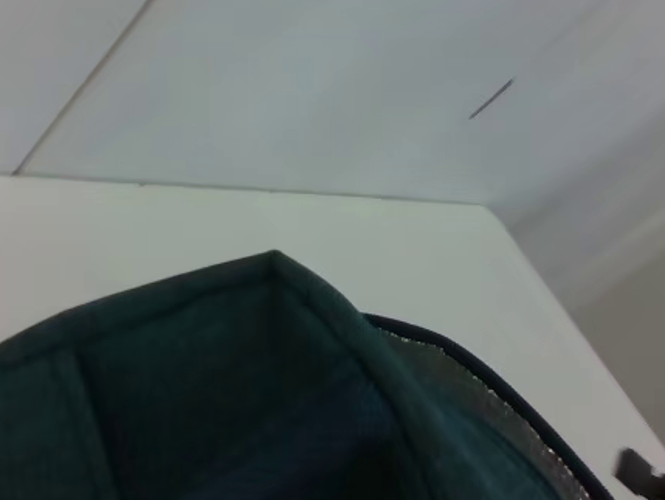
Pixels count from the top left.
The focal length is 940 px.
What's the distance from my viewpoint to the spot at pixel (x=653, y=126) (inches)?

40.7 inches from the camera.

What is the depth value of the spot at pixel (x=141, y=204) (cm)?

Roughly 57.6 centimeters.

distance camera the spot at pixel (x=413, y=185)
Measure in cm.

It's roughly 83.3 centimeters from the lens.

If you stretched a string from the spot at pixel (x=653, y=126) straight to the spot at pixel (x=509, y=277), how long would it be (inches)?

Roughly 10.1 inches.

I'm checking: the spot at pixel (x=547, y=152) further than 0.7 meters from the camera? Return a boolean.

true

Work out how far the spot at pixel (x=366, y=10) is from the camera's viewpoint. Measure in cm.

The camera is 54.2 centimeters from the spot at pixel (x=366, y=10).

